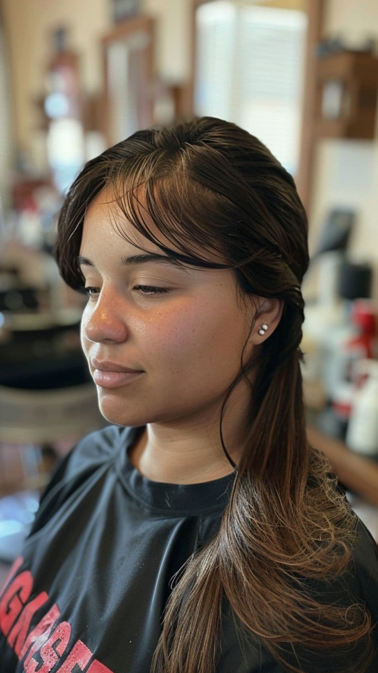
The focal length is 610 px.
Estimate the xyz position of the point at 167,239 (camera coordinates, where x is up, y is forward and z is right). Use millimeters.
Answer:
(101, 641, -23)

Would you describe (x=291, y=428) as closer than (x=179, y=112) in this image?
Yes

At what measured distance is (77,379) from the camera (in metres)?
2.15

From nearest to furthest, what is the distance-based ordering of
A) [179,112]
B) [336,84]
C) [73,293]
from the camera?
1. [336,84]
2. [179,112]
3. [73,293]

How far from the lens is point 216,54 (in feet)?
7.69

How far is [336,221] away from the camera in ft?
5.91

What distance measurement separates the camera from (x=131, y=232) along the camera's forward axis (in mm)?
657

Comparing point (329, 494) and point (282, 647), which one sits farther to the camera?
point (329, 494)

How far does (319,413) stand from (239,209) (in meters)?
1.18

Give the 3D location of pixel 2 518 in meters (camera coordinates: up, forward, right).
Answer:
(-0.70, 2.32, -0.72)

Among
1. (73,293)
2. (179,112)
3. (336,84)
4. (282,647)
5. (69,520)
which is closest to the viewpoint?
(282,647)

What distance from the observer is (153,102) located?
278 cm

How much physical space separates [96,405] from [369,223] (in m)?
1.05

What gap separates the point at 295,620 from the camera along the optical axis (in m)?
0.59

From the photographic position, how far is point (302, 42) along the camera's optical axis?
6.09ft

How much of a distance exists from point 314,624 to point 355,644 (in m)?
0.05

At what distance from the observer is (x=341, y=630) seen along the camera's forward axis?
60cm

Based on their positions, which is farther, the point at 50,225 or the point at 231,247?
the point at 50,225

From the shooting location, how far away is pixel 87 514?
2.89 ft

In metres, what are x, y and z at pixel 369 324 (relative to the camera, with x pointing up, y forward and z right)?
(0.03, 1.62, 0.48)

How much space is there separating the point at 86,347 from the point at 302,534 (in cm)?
32

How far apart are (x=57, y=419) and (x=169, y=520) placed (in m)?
1.30

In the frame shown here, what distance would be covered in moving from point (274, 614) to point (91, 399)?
1513 mm
